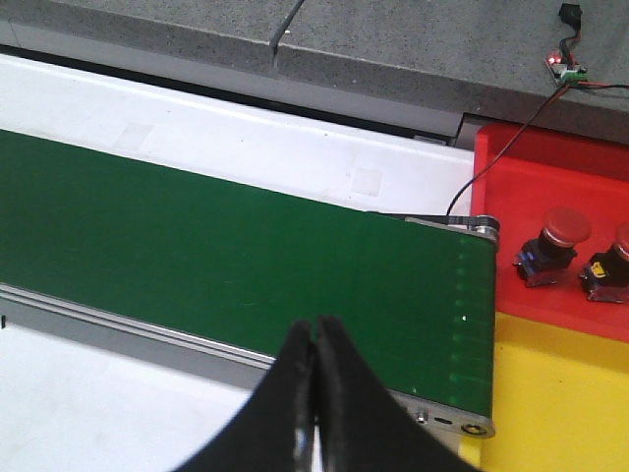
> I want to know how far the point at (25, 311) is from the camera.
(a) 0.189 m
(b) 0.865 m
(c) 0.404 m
(c) 0.404 m
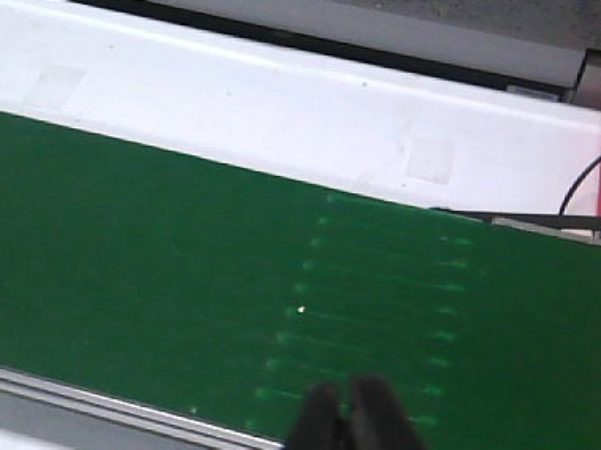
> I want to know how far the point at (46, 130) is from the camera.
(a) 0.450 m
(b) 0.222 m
(a) 0.450 m
